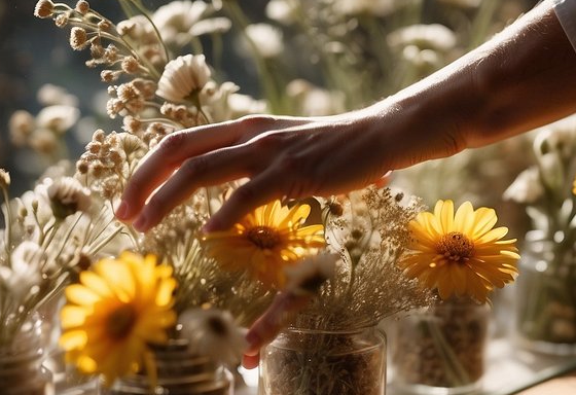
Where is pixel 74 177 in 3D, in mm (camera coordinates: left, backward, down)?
(149, -994, -14)

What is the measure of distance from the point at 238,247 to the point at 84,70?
0.25 metres

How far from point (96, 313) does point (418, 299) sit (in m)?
0.29

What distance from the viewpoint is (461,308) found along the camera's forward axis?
1.21m

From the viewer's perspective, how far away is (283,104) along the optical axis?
54.3 inches

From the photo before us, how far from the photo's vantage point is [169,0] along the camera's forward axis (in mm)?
1172

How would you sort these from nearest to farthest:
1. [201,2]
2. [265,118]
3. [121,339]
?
[121,339] → [265,118] → [201,2]

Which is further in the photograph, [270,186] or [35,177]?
[35,177]

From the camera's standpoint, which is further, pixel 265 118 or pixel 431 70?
pixel 431 70

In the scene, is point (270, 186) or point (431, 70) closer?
point (270, 186)

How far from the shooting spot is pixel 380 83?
152 centimetres

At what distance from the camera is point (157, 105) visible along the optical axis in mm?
1090

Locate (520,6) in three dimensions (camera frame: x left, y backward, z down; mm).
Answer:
(-260, -1617, -213)

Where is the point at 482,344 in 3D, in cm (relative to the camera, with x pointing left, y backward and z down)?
(-16, -122, 12)

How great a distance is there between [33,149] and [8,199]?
0.57 ft

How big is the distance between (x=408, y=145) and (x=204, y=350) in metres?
0.22

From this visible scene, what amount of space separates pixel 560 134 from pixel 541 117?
0.28 meters

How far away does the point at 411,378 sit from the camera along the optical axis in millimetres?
1213

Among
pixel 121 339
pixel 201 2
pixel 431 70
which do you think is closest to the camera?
pixel 121 339

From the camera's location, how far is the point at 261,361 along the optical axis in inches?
42.4

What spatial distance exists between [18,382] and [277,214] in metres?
0.21

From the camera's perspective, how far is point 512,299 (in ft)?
4.64

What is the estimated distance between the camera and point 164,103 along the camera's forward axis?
115cm
